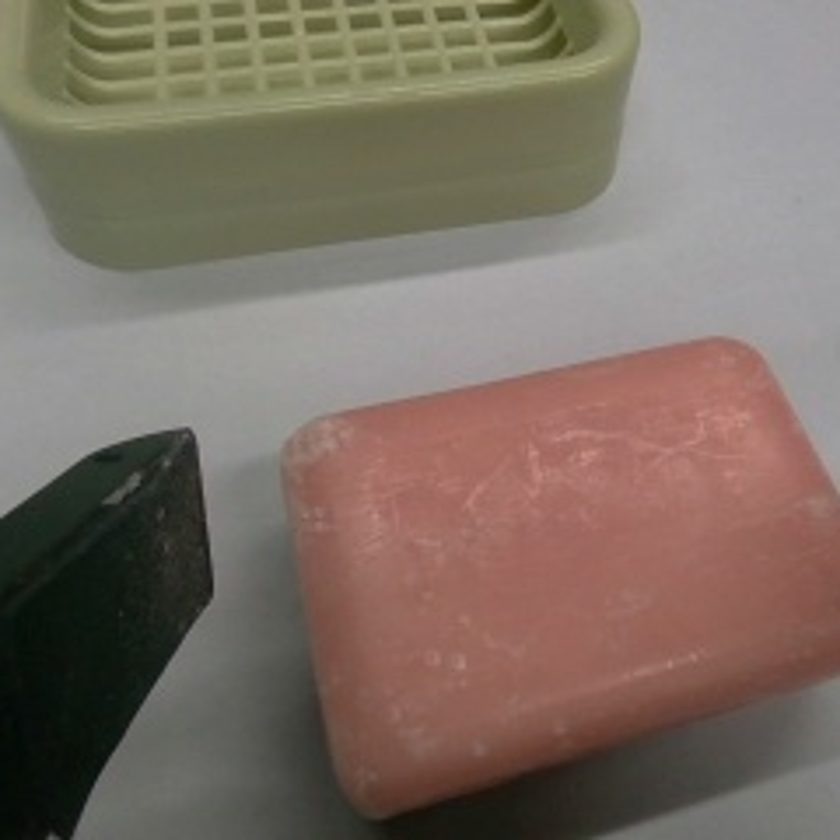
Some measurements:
From the camera's view, to reach the pink soap bar, which way must the soap dish at (229,127) travel horizontally?
[A] right [B] left
[A]
Against the soap dish at (229,127), is the pink soap bar down or up in the picture?
[A] up [B] down
[B]
Robot gripper fingers open to 2 centimeters: is the pink soap bar narrow enough to fit between them?
[A] Yes [B] No
[B]
